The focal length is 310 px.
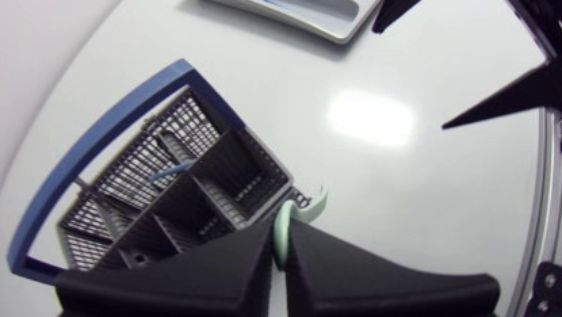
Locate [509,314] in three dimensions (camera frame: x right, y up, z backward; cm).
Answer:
(25.3, -17.6, -23.6)

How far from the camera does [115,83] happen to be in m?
0.487

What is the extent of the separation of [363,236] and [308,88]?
20.4cm

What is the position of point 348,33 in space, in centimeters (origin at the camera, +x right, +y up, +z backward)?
(9.4, 17.2, -39.0)

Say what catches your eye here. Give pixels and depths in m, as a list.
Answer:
- table (370, 118): 0.370 m

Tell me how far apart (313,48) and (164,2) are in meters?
0.366

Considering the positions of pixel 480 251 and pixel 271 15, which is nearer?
pixel 480 251

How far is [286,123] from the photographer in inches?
15.31

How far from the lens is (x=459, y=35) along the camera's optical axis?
0.396 metres

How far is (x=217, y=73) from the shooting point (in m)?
0.444

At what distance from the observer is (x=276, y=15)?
0.429 m

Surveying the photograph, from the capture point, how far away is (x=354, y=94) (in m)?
0.388

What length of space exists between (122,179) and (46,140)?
349 millimetres

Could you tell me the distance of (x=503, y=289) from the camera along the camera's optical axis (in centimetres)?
25.7

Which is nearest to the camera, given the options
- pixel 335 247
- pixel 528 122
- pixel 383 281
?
pixel 383 281

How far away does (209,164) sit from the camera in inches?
10.61

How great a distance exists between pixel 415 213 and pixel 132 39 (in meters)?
0.577

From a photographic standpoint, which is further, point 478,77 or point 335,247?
point 478,77
